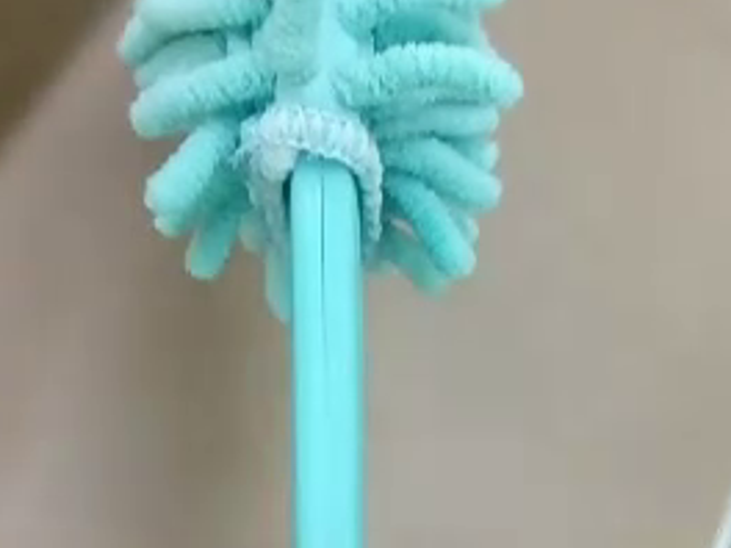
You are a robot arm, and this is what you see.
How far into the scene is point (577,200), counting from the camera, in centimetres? 53.7 cm
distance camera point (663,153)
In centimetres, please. 56.3 cm
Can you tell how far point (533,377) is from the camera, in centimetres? 48.8 cm
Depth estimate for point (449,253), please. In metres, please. 0.157 m
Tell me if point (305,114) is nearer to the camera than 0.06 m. no
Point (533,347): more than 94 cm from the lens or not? no
